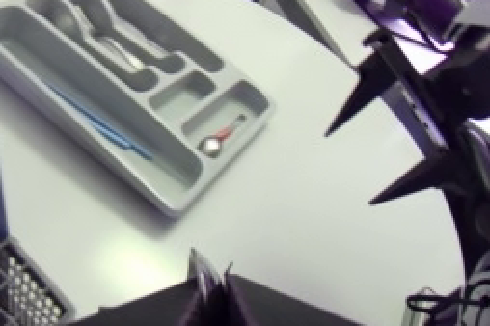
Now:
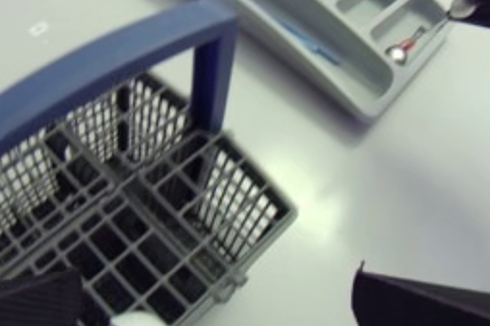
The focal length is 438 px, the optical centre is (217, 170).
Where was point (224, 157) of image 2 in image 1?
[13, 261]
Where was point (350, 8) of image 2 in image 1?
[165, 102]
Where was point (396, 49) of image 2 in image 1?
[211, 140]
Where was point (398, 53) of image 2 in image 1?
[213, 143]
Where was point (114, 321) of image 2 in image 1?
out of view
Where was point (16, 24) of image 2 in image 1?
out of view
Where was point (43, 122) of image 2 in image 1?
out of view
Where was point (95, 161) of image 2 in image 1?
out of view
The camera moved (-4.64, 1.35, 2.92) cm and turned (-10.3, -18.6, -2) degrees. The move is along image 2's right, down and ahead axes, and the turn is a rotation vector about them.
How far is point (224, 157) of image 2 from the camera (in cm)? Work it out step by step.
In image 1: (13, 261)
Lens distortion: too large to triangulate
Depth by eye ≈ 25.5 cm
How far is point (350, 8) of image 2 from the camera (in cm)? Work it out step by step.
In image 1: (165, 102)
Lens distortion: too large to triangulate
Depth by eye ≈ 49.8 cm
